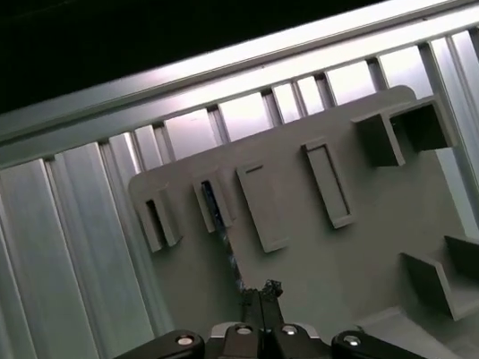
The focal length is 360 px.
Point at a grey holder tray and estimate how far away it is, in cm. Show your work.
Position in the image: (321, 221)
Endpoints: (159, 281), (447, 186)
Size in pixels = sqrt((447 - 159)**2 + (281 - 186)**2) = 303 px
Actual size ~ 20.6 cm
Depth = focal length * actual size / size in pixels = 360 * 20.6 / 303 = 24.5 cm
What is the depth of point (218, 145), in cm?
24.7
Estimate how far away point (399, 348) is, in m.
0.102
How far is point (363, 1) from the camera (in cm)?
87.0
